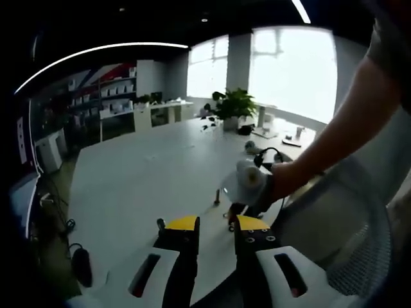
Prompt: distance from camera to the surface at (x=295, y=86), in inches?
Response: 79.1 in from the camera.

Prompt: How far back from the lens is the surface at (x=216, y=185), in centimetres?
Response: Roughly 48.4 cm.

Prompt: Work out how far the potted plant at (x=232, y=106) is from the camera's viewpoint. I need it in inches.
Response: 39.3 in.

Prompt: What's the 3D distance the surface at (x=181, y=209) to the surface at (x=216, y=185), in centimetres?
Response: It comes to 16.2 cm.

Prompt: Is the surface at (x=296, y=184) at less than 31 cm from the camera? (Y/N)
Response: Y.

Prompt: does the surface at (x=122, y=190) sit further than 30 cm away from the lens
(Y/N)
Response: Y.

